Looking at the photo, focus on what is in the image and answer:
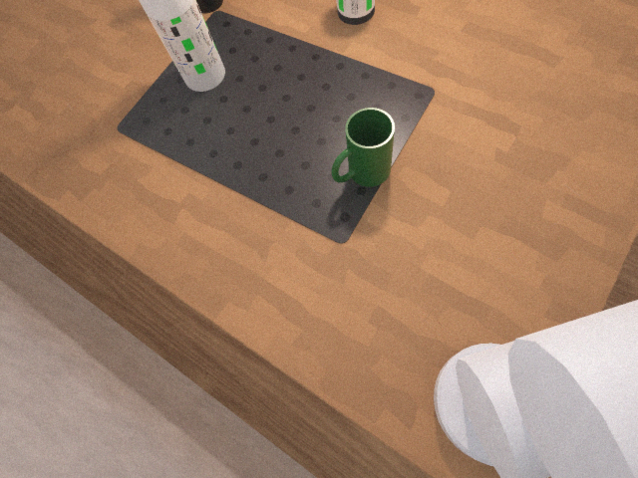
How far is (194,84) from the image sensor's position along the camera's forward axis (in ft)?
2.436

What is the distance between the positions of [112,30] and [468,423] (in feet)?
3.054

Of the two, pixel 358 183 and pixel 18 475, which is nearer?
pixel 18 475

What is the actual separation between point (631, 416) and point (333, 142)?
0.575m

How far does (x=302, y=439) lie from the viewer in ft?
3.538

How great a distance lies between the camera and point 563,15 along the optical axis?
0.736 metres

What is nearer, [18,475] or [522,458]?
[522,458]

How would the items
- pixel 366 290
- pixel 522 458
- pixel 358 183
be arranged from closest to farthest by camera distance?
pixel 522 458
pixel 366 290
pixel 358 183

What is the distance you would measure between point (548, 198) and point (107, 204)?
2.244ft

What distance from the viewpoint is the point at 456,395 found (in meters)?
0.499

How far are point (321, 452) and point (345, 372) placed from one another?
2.041 ft

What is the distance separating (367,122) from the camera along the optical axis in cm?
60.4

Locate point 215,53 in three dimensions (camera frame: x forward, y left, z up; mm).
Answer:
(722, 176, 316)

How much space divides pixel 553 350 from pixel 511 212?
1.495 feet

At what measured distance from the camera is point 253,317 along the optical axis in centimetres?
59.7

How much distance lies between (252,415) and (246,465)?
0.344 metres

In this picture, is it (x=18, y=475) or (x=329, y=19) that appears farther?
(x=329, y=19)

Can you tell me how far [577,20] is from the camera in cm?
72.8

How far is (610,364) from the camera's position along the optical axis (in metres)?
0.183

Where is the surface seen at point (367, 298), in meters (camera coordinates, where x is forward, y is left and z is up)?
(0.589, -0.067, -0.082)

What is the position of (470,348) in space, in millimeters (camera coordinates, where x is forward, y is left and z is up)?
(519, -185, -134)

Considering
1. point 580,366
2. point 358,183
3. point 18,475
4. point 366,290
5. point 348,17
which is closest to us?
point 580,366

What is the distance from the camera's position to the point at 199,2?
814mm
